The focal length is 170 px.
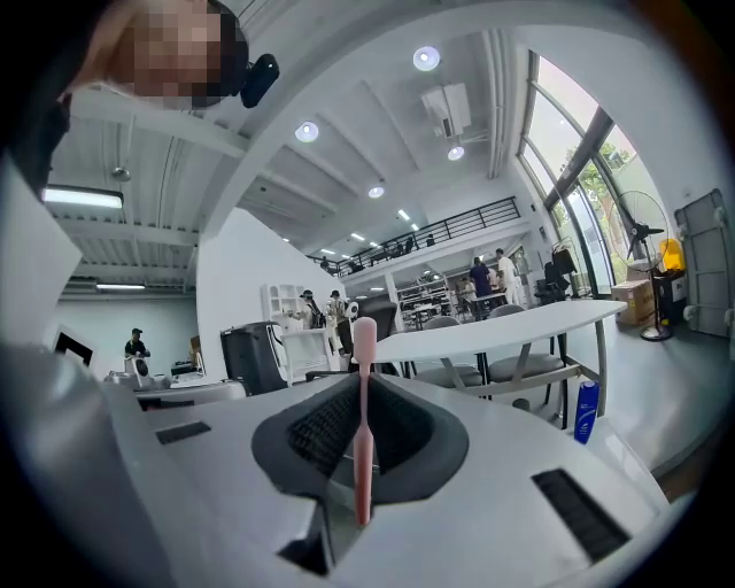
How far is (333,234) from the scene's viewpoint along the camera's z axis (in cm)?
685.3

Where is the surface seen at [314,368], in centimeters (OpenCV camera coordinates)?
(-50.8, 74.2, 150.1)

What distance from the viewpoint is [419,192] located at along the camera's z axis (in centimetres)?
533.2

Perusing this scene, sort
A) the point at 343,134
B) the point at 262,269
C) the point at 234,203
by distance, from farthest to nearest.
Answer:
1. the point at 343,134
2. the point at 262,269
3. the point at 234,203

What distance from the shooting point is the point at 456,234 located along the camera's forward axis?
5.033 meters

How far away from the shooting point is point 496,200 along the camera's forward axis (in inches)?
170.39

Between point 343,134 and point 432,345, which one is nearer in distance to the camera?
point 432,345

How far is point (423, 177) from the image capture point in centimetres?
517.5

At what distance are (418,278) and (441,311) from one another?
4.709ft

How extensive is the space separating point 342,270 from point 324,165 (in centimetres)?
418.7

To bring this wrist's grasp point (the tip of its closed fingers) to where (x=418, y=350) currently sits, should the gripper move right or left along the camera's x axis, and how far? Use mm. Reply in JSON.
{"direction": "right", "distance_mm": 216}

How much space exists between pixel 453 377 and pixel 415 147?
19.355 ft

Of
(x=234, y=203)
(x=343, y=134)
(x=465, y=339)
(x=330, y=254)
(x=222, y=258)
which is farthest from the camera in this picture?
(x=330, y=254)

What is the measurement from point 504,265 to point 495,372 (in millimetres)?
3609

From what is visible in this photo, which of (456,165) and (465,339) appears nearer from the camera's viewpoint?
(465,339)

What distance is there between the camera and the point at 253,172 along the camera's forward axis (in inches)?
46.53

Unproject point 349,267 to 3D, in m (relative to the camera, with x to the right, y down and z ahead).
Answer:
(-0.793, -0.970, 7.359)

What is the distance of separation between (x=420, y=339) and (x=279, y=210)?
681.3 centimetres

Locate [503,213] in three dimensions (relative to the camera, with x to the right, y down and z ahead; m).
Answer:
(4.186, -2.362, 4.253)

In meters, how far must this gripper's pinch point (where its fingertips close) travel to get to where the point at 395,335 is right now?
1.114

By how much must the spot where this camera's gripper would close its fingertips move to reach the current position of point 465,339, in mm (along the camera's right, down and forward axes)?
(423, 160, 555)

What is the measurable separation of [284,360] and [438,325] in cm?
187.2

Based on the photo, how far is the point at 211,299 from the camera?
1856 mm

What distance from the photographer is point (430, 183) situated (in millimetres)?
5136

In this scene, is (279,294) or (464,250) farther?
(464,250)

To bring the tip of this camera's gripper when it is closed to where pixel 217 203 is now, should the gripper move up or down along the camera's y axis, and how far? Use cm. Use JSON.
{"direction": "up", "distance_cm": 95.2}

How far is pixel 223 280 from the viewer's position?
217.3cm
